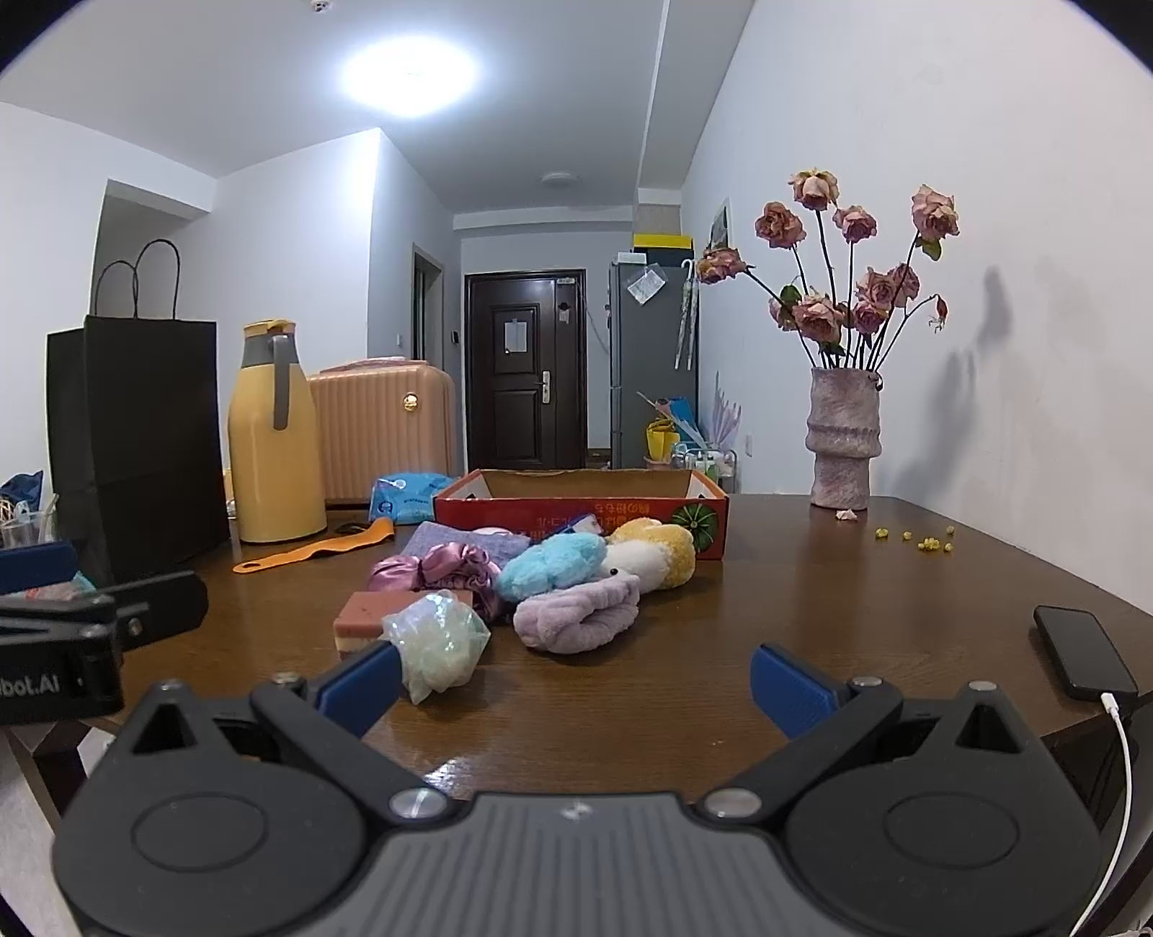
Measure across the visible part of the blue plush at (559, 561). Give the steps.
Physical size ≈ 9.2 cm
Edge pixels: (496, 581), (606, 547)
Apparent size = √((606 − 496)² + (581 − 547)²) = 115 px
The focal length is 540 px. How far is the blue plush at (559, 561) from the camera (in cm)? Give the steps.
Distance = focal length × physical size / apparent size = 540 × 9.2 / 115 = 43.2 cm
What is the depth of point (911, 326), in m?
0.871
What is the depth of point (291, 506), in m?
0.668
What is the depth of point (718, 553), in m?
0.587
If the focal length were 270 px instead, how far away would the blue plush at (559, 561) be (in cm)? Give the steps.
Distance = focal length × physical size / apparent size = 270 × 9.2 / 115 = 21.6 cm
